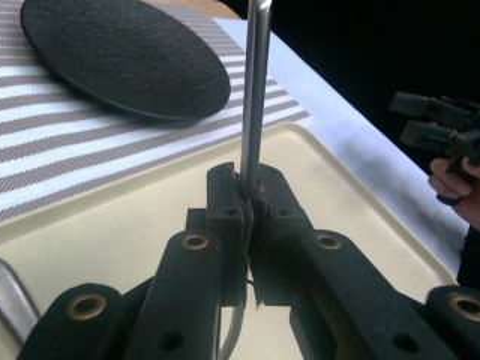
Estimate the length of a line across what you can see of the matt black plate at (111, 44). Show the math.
Real size ≈ 20.4 cm
Edge pixels: (21, 21), (229, 85)
Size in the image = √((229 - 21)² + (85 - 21)²) = 218 px
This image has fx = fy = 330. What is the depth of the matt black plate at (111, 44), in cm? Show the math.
Depth = focal length · real size / size in the image = 330 · 20.4 / 218 = 30.9 cm
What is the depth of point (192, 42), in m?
0.396
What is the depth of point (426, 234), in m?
0.410
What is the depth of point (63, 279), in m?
0.180
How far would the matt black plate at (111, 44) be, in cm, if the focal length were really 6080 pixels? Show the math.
Depth = focal length · real size / size in the image = 6080 · 20.4 / 218 = 569.0 cm
